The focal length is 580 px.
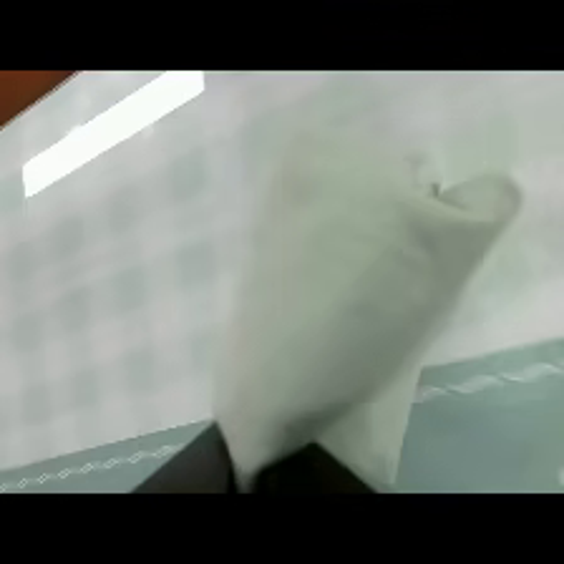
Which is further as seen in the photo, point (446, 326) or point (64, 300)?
point (64, 300)

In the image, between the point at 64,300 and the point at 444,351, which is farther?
the point at 64,300

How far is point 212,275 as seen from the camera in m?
0.499

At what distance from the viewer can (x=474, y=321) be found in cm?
38.1

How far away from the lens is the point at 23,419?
660mm

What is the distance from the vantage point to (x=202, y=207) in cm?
50.3

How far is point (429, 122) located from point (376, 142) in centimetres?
3.8

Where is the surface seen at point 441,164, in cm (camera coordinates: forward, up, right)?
(39.2, 10.1, 13.4)

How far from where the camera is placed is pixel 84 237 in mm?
598

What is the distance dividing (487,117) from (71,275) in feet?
1.384

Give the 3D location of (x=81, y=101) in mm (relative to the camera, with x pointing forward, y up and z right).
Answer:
(599, 219, -169)

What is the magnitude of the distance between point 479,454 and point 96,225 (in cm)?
41.2

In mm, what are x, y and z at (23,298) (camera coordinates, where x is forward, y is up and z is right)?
(655, 17, -251)

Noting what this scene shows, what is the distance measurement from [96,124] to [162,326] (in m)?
0.227

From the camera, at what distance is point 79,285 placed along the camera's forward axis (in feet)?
1.980

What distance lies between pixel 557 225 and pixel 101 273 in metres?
0.406

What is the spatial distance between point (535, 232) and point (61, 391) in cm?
48.3

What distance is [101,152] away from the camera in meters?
0.590

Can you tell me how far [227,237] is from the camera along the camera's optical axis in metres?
0.489

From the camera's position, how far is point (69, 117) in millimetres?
614

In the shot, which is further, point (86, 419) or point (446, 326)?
point (86, 419)
